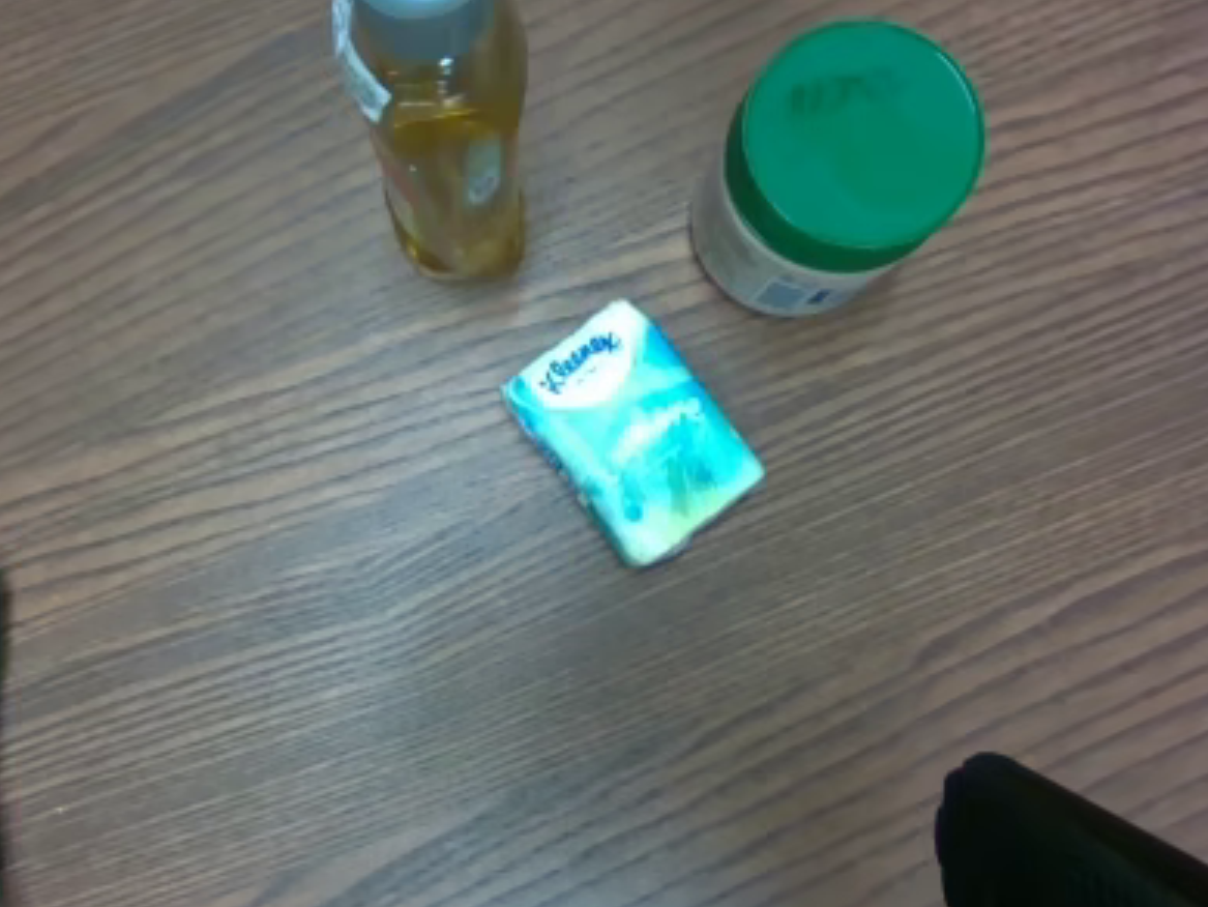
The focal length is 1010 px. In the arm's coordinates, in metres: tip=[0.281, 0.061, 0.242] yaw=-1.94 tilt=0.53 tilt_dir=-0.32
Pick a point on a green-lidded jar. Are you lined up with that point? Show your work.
Green-lidded jar: at (846, 172)
Going straight down, the gripper lands at: (485, 614)
Offset right in the picture ≈ 0.097 m
Offset up in the picture ≈ 0.124 m
Picture right, in the arm's axes = (cos(yaw), sin(yaw)) = (cos(-1.94), sin(-1.94)) = (-0.361, -0.933)
Picture up, in the arm's axes = (-sin(yaw), cos(yaw)) = (0.933, -0.361)
Move = offset right * picture right + offset up * picture up = 0.097 * (-0.361, -0.933) + 0.124 * (0.933, -0.361) = (0.081, -0.135) m
New position = tip + move = (0.281, 0.061) + (0.081, -0.135) = (0.362, -0.074) m
Length of the move = sqrt(0.081^2 + (-0.135)^2) = 0.157 m
Lined up (within 0.02 m)? 0.157 >= 0.02, so no
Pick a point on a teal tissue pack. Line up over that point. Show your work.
Teal tissue pack: at (616, 411)
Going straight down, the gripper lands at: (485, 614)
Offset right in the picture ≈ 0.042 m
Offset up in the picture ≈ 0.067 m
Picture right, in the arm's axes = (cos(yaw), sin(yaw)) = (cos(-1.94), sin(-1.94)) = (-0.361, -0.933)
Picture up, in the arm's axes = (-sin(yaw), cos(yaw)) = (0.933, -0.361)
Move = offset right * picture right + offset up * picture up = 0.042 * (-0.361, -0.933) + 0.067 * (0.933, -0.361) = (0.047, -0.063) m
New position = tip + move = (0.281, 0.061) + (0.047, -0.063) = (0.328, -0.002) m
Length of the move = sqrt(0.047^2 + (-0.063)^2) = 0.079 m
Already lined up (within 0.02 m)? 0.079 >= 0.02, so no
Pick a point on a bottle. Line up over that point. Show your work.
Bottle: at (423, 13)
Going straight down, the gripper lands at: (485, 614)
Offset right in the picture ≈ -0.012 m
Offset up in the picture ≈ 0.131 m
Picture right, in the arm's axes = (cos(yaw), sin(yaw)) = (cos(-1.94), sin(-1.94)) = (-0.361, -0.933)
Picture up, in the arm's axes = (-sin(yaw), cos(yaw)) = (0.933, -0.361)
Move = offset right * picture right + offset up * picture up = -0.012 * (-0.361, -0.933) + 0.131 * (0.933, -0.361) = (0.127, -0.036) m
New position = tip + move = (0.281, 0.061) + (0.127, -0.036) = (0.408, 0.025) m
Length of the move = sqrt(0.127^2 + (-0.036)^2) = 0.132 m
Already lined up (within 0.02 m)? 0.132 >= 0.02, so no
